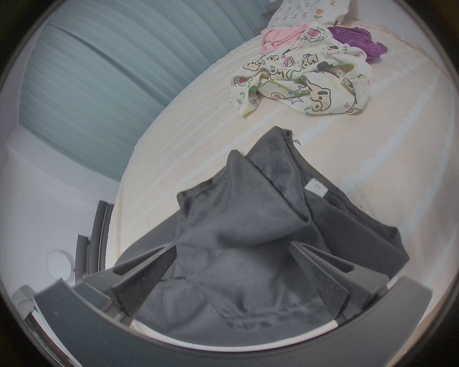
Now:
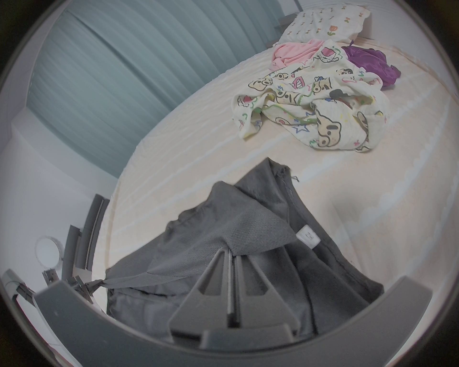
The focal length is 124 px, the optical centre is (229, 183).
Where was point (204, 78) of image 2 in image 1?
[195, 72]
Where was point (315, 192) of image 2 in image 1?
[315, 151]
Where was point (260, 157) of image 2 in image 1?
[261, 129]
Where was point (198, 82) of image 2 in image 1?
[190, 76]
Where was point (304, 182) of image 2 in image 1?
[304, 144]
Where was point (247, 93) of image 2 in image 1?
[242, 74]
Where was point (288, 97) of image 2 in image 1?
[281, 73]
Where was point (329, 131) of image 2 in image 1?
[320, 96]
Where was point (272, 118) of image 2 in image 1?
[268, 94]
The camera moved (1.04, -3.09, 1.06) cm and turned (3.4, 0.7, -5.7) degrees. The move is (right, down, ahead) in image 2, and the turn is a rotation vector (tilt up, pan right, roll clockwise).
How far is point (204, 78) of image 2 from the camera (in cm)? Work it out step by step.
Same point in image 1: (195, 72)
Lens distortion: too large to triangulate
Depth ≈ 102.8 cm
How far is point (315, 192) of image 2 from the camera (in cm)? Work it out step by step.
Same point in image 1: (315, 151)
Lens distortion: too large to triangulate
Depth ≈ 12.0 cm
